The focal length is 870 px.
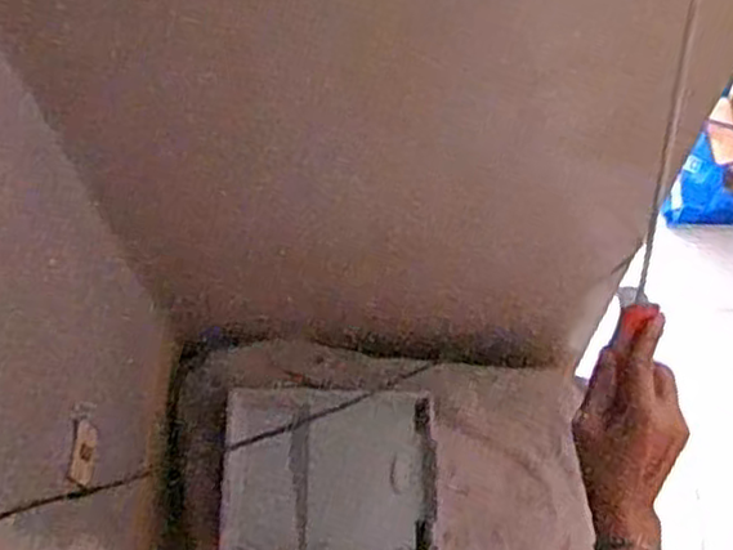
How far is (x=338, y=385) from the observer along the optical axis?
55.82 inches

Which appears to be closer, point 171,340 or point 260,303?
point 171,340

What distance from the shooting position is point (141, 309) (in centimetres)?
111.8

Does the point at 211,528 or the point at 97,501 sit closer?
the point at 97,501

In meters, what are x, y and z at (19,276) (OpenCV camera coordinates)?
(-0.340, 0.001, 0.860)

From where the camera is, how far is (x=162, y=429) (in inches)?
50.16

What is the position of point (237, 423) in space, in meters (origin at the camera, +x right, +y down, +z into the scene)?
(-0.203, 0.234, 1.380)

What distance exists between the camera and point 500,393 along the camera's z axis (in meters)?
1.407

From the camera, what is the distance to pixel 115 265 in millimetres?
1070

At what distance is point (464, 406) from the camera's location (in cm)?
141.1

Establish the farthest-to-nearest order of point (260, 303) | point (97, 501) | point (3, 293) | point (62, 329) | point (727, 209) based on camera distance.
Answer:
1. point (727, 209)
2. point (260, 303)
3. point (97, 501)
4. point (62, 329)
5. point (3, 293)

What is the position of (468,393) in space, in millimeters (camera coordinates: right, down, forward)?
(164, 191, 1409)

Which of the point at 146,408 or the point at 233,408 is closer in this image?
the point at 146,408

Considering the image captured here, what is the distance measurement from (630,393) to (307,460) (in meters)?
0.854

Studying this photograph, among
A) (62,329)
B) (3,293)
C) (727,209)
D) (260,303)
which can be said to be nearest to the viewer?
(3,293)

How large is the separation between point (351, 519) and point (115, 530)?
1.248 feet

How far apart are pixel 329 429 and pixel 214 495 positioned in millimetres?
208

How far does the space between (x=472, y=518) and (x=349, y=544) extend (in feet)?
0.662

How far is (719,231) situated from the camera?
8.515 feet

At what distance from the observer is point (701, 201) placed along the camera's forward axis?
99.53 inches

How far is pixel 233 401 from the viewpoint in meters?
1.377

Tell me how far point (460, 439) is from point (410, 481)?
10.5 centimetres

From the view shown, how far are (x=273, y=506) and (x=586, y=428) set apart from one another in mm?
842
